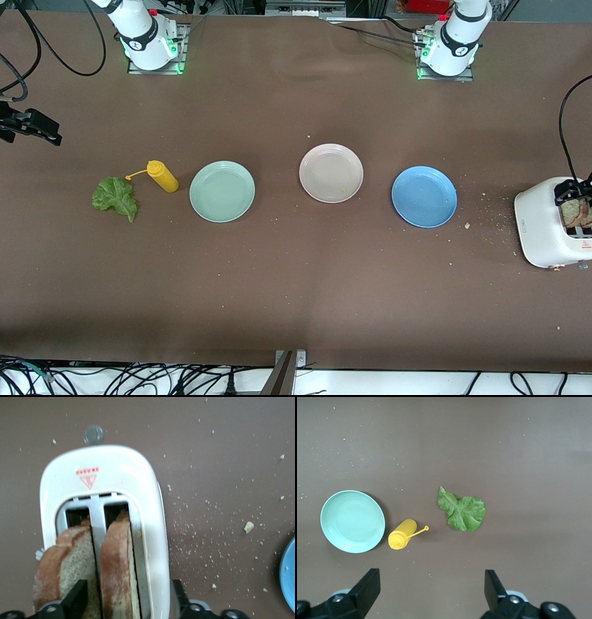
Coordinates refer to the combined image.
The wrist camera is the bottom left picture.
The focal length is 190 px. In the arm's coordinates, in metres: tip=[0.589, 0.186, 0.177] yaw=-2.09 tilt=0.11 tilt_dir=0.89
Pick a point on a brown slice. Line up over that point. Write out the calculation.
Brown slice: pixel (121, 571)
Going straight down, the gripper lands at: (129, 587)
Gap right in the image ≈ 0.002 m
Gap up in the image ≈ 0.029 m
Image right, in the arm's axes = (cos(yaw), sin(yaw)) = (cos(-2.09), sin(-2.09)) = (-0.496, -0.868)
Image up, in the arm's axes = (-sin(yaw), cos(yaw)) = (0.868, -0.496)
Move = gap right × image right + gap up × image up = 0.002 × (-0.496, -0.868) + 0.029 × (0.868, -0.496) = (0.024, -0.016) m
Goal = tip + move = (0.589, 0.186) + (0.024, -0.016) = (0.613, 0.170) m
Distance to move = √(0.024² + (-0.016)²) = 0.029 m
Lined up before the move (within 0.02 m)? 0.029 ≥ 0.02, so no
